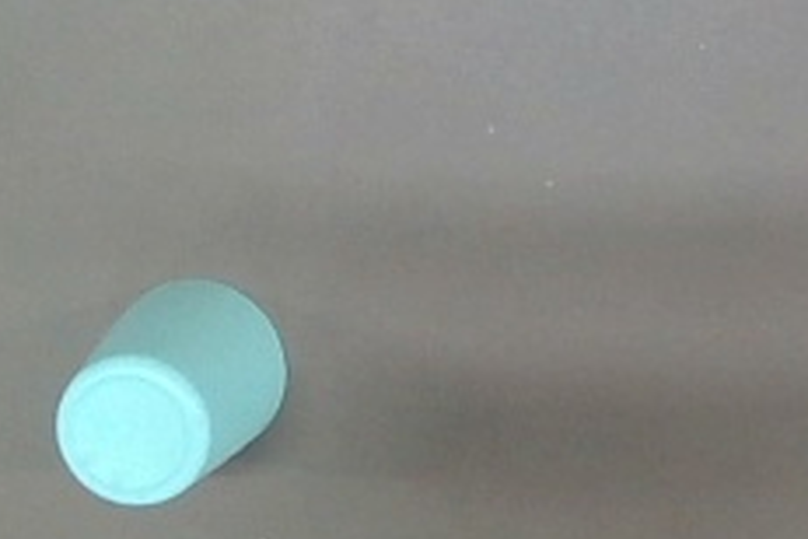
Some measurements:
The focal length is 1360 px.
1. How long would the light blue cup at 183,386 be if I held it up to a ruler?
3.9 inches
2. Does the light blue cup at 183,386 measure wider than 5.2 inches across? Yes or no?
no
